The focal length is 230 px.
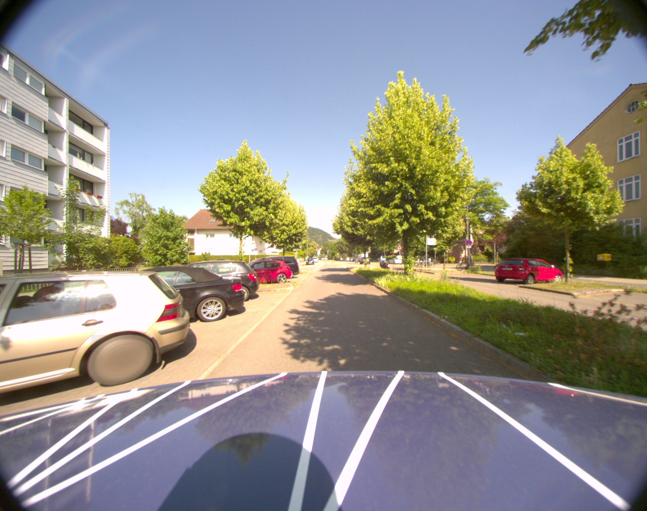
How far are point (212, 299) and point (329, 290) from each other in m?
6.07

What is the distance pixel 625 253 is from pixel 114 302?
2670 cm

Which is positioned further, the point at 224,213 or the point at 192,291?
the point at 224,213

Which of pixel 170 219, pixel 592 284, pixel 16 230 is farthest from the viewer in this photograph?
pixel 170 219

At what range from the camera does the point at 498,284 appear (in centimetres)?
1301

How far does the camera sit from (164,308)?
10.8 feet

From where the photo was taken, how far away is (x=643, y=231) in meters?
18.4

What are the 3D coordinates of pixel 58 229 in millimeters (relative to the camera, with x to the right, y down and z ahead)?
(-19981, -2098, 17030)

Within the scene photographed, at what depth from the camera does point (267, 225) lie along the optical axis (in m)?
10.8

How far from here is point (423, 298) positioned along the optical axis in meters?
7.15

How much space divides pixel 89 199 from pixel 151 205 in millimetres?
38554

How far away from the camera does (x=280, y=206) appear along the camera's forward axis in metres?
11.3

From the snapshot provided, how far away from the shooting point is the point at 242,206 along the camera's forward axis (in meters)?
9.86

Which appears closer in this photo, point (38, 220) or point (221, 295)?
point (221, 295)

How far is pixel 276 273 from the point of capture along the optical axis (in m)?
13.4

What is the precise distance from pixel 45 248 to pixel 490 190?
57.7 m

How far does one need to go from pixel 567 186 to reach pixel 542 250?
13495 millimetres

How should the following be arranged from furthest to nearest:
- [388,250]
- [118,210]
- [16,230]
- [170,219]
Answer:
[388,250] > [118,210] > [170,219] > [16,230]

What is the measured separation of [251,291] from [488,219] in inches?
2125

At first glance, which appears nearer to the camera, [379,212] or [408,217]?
[408,217]

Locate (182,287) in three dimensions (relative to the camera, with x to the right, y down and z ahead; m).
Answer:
(-4.03, 0.85, 6.44)

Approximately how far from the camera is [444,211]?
10.4 metres

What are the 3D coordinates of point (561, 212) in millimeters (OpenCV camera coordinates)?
(11003, -2122, 10577)
